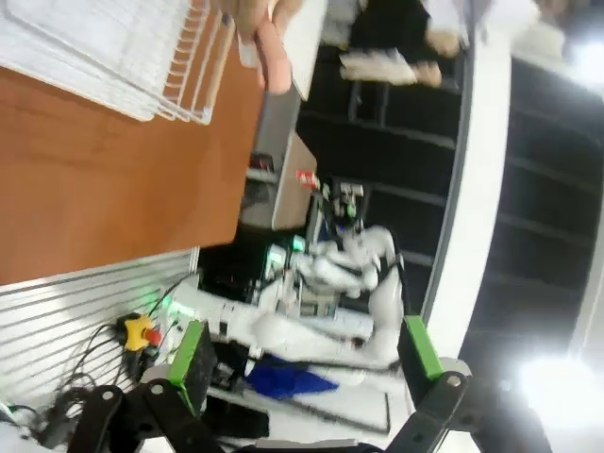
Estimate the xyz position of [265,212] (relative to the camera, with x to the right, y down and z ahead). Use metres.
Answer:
(-0.262, -0.140, 2.510)

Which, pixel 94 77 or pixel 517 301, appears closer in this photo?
pixel 94 77

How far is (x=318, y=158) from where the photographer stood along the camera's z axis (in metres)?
4.780

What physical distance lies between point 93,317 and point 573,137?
6.414 metres

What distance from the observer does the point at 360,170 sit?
15.458ft

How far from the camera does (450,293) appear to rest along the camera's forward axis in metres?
4.535

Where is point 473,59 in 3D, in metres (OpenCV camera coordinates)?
(2.580, -2.577, 4.225)

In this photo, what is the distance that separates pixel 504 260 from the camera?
459.5cm

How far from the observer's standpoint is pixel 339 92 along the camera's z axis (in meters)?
4.619

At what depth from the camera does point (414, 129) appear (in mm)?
4533

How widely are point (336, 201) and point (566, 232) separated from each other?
5.317m

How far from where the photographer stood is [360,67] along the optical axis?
244.4 cm

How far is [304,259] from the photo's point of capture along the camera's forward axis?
7.411ft

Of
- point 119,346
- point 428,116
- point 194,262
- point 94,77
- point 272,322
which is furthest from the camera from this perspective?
point 428,116

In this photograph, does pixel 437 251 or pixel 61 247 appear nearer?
pixel 61 247

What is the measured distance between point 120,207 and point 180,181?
8.57 inches

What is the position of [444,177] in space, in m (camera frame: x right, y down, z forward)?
(2.033, -0.768, 4.547)

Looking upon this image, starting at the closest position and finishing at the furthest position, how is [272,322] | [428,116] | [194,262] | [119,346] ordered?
[119,346] < [272,322] < [194,262] < [428,116]

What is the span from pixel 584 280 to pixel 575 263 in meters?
0.404

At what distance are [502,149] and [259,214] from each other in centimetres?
390.2

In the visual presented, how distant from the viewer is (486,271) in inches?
183.25

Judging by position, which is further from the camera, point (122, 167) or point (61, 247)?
point (122, 167)

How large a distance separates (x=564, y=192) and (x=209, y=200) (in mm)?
5724
